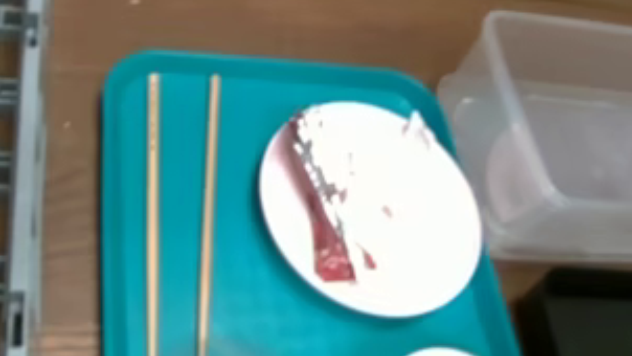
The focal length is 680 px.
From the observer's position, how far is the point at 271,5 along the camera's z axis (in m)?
0.643

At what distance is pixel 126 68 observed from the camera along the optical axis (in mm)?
528

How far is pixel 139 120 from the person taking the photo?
1.713 feet

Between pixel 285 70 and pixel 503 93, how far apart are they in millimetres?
180

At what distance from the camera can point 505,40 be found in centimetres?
61.5

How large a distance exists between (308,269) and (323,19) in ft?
0.883

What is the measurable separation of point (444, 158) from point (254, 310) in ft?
0.705

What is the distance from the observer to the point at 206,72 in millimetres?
565

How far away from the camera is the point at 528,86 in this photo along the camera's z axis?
68.5cm

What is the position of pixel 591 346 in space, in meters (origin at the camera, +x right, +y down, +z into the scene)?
(0.220, 0.135, 0.568)

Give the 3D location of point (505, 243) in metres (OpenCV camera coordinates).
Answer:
(0.153, 0.054, 0.571)

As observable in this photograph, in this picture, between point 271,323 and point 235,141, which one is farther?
point 235,141

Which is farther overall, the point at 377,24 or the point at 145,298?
the point at 377,24

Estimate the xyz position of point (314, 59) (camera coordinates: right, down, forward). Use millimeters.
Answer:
(-2, -109, 628)

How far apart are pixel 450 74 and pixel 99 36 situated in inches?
13.32

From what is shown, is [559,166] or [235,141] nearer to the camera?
[235,141]

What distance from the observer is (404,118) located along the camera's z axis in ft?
2.046

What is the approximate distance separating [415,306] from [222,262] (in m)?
0.148

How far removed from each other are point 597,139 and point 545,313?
0.798 ft

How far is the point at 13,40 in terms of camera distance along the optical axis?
0.507 m

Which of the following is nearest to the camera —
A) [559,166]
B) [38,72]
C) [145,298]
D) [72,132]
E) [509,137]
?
[38,72]

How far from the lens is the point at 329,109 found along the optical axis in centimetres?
56.8

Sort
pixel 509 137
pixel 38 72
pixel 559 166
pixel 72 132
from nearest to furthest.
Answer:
pixel 38 72, pixel 72 132, pixel 509 137, pixel 559 166
